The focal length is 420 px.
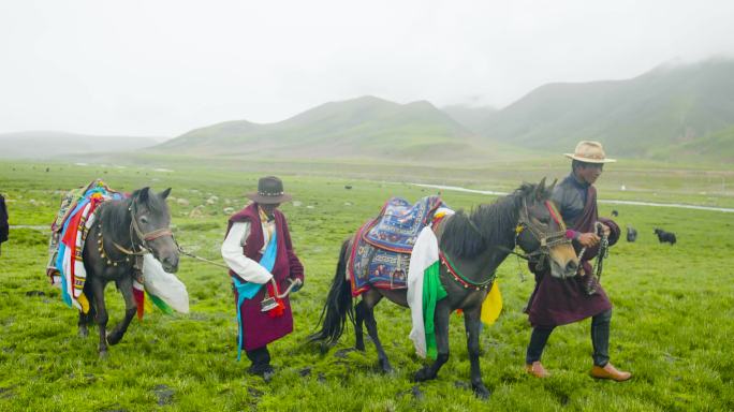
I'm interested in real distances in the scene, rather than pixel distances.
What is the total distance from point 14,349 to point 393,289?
5.21 meters

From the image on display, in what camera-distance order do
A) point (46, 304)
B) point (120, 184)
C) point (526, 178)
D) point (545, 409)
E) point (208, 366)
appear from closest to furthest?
point (545, 409), point (208, 366), point (46, 304), point (120, 184), point (526, 178)

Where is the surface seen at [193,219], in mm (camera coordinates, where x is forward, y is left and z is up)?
(22422, 9257, -717)

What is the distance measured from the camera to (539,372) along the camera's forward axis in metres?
5.37

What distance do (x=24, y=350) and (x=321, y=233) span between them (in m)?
15.1

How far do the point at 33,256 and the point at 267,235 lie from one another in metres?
11.4

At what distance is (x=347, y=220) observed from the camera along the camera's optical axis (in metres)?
25.5

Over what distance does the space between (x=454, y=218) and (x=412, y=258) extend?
0.73m

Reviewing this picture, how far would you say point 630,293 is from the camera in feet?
30.3

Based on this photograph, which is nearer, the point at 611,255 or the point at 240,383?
the point at 240,383

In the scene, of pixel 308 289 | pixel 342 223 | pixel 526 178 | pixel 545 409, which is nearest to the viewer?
pixel 545 409

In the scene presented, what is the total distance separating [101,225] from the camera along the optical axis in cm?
572

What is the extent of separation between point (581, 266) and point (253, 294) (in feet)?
12.9

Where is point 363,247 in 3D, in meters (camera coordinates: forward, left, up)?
(5.71, 0.05, -0.56)

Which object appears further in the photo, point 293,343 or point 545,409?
point 293,343

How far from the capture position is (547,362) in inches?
228

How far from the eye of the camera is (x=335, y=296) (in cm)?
623

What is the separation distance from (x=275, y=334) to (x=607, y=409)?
3.86 meters

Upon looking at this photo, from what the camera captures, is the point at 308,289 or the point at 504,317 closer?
the point at 504,317

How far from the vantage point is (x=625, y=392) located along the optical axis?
4.92m

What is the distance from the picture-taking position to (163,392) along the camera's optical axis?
15.7 feet

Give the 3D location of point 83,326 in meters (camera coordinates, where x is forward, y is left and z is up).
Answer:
(6.30, 4.26, -1.81)

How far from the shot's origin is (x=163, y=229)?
5160 millimetres
